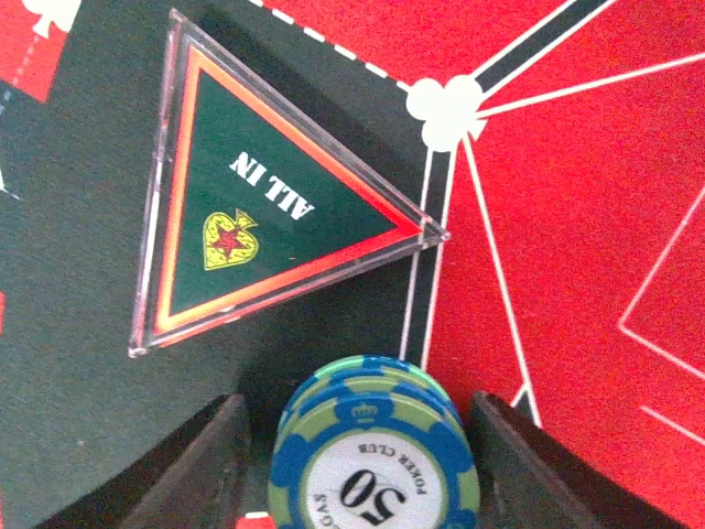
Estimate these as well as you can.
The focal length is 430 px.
How much farther forward along the gripper's pointing direction is the triangular all-in marker at x=266, y=214 than the fingertips in mm? Number only.
14

Compute the lateral displacement of the triangular all-in marker at x=266, y=214 from the center of the fingertips. I need it in mm.
left by 19

The triangular all-in marker at x=266, y=214 relative to the end effector axis, up/down, as seen from the wrist camera in mm?
up by 43

